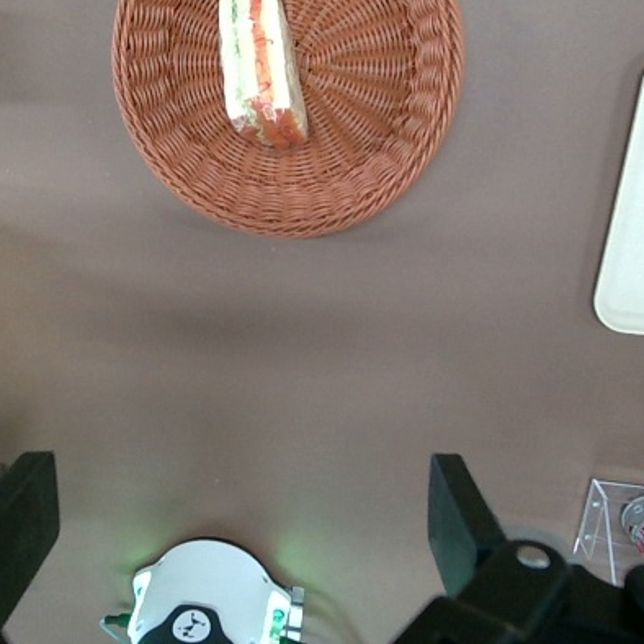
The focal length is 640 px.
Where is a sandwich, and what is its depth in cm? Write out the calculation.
Location: (259, 56)
Edge pixels: (222, 66), (294, 51)
Span in the image = √((294 - 222)² + (66 - 51)²) = 74 px
Real span ≈ 5.8 cm
Depth = focal length × real span / span in the image = 640 × 5.8 / 74 = 50.2 cm
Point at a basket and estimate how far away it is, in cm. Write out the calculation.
Location: (388, 105)
Edge pixels: (111, 51), (463, 51)
Span in the image = 463 - 111 = 352 px
Real span ≈ 29.3 cm
Depth = focal length × real span / span in the image = 640 × 29.3 / 352 = 53.3 cm
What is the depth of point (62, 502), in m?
0.741
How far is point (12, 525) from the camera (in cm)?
12.4
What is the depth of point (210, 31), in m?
0.560
